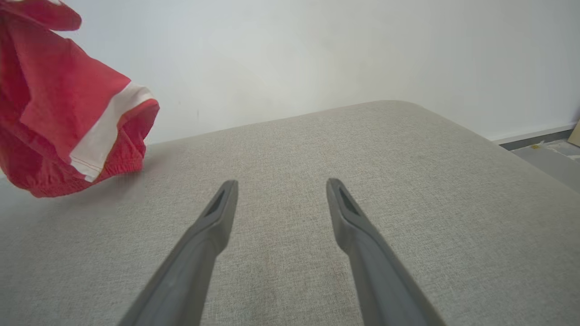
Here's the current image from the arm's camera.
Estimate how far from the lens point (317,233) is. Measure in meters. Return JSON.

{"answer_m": 0.192}

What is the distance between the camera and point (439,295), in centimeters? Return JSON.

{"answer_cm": 13.8}

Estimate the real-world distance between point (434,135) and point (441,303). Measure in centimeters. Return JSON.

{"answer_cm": 24.5}

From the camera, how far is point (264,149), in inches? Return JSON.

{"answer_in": 12.8}

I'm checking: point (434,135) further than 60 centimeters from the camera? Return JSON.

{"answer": false}

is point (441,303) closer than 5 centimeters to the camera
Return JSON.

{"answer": false}

